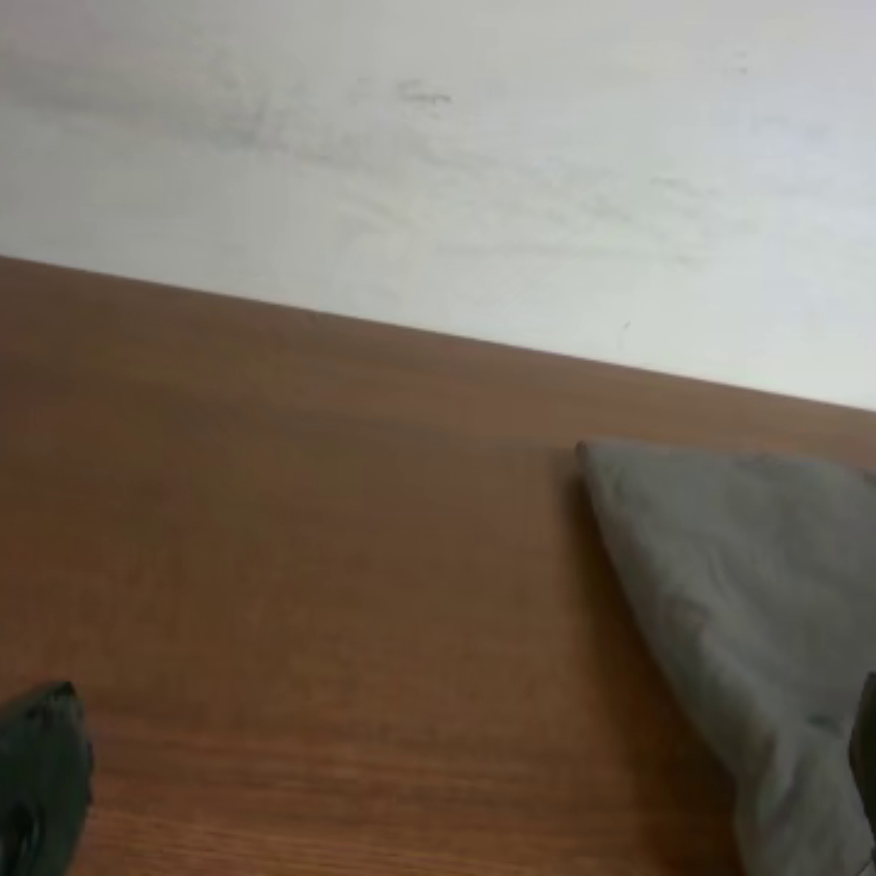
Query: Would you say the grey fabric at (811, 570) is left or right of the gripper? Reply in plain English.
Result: The grey fabric at (811, 570)? right.
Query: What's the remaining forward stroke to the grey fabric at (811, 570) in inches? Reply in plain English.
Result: 10.4 in more.
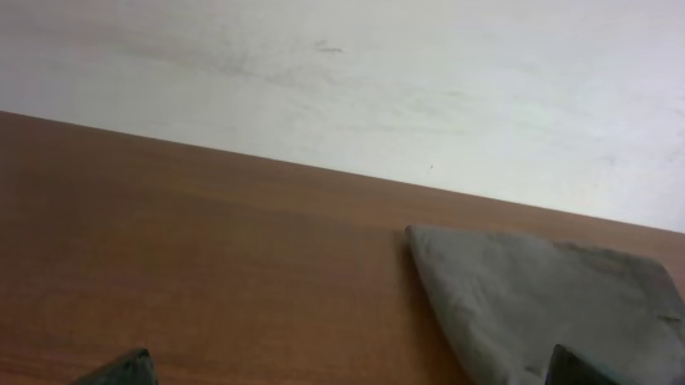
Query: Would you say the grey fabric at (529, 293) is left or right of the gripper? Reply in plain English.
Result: The grey fabric at (529, 293)? right.
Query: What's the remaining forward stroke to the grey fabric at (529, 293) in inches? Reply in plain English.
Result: 10.2 in more.
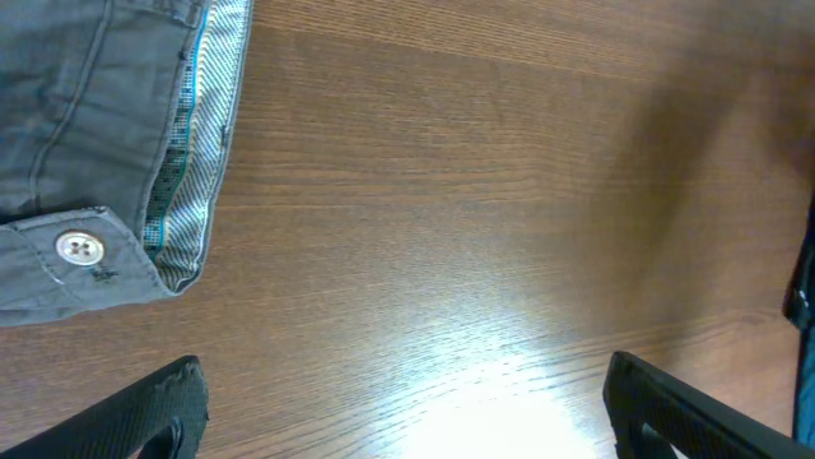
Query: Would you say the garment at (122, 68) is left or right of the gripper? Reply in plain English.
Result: The garment at (122, 68)? left.
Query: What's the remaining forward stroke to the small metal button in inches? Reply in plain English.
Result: 2.6 in more.
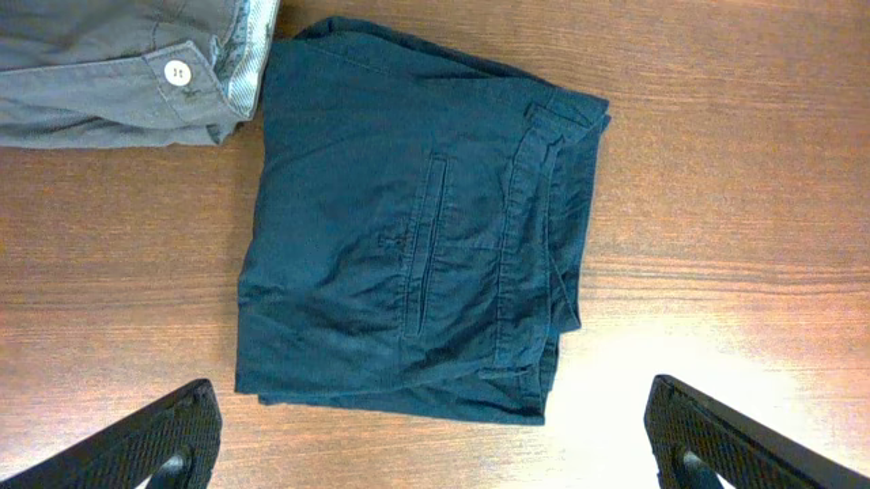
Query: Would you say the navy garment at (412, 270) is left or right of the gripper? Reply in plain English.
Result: The navy garment at (412, 270)? left.
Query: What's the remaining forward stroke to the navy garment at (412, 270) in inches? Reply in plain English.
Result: 8.4 in more.
